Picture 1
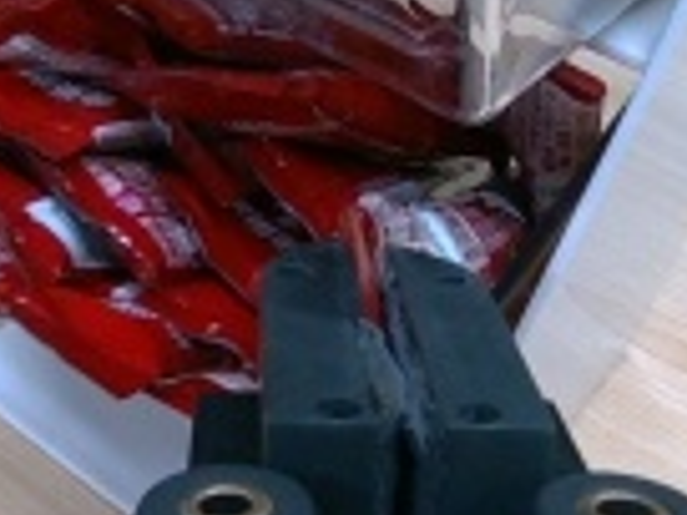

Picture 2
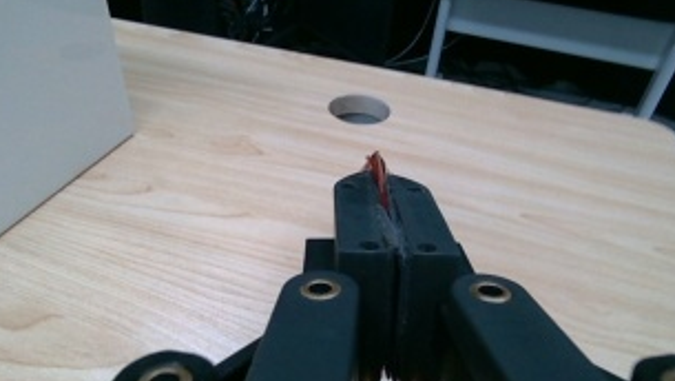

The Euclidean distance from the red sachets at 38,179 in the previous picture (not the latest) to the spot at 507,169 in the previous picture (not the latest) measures 69mm.
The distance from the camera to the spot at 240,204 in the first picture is 169mm.
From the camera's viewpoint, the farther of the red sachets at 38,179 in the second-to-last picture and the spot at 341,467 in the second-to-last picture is the red sachets at 38,179 in the second-to-last picture.
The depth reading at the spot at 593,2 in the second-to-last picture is 135mm.
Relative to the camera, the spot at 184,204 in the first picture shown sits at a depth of 158mm.
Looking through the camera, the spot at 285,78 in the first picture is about 141mm away.
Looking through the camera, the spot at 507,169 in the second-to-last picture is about 164mm away.
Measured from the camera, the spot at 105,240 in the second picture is 256mm away.
